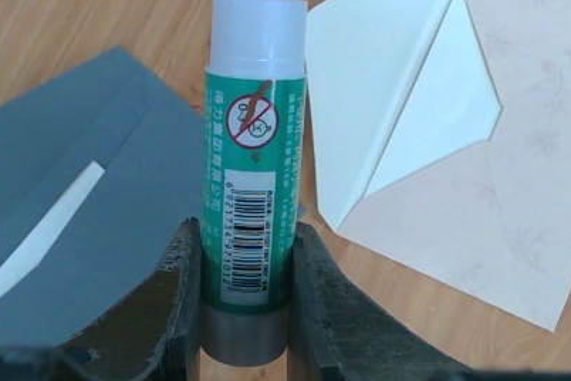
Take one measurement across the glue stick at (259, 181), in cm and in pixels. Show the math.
True size: about 1.8 cm
Edge pixels: (205, 179), (297, 183)
Size in pixels = sqrt((297 - 205)^2 + (183 - 179)^2) = 92 px
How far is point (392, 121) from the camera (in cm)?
30.6
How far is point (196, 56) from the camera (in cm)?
31.7
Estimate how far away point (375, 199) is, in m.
0.302
